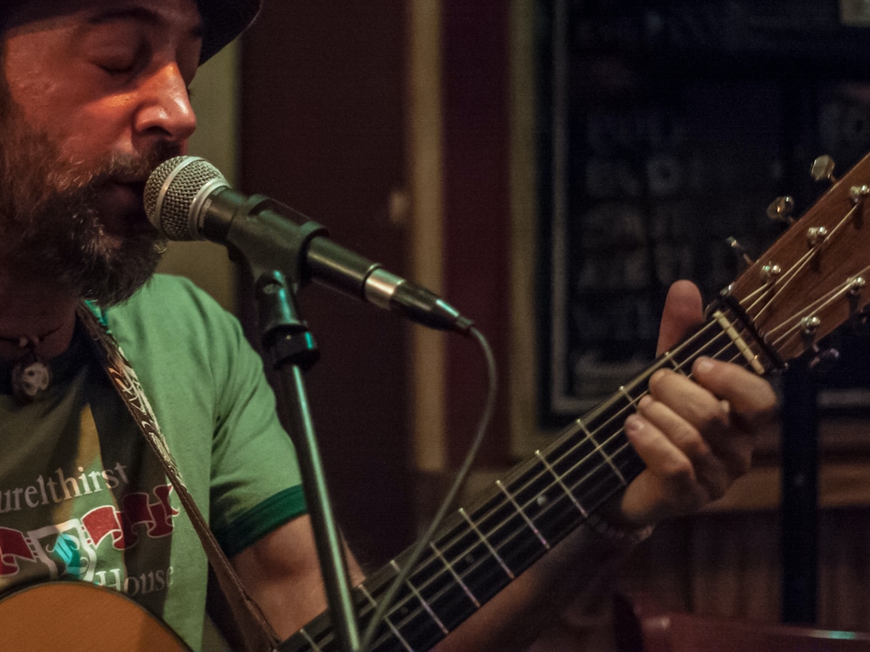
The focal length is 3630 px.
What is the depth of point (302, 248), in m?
2.322
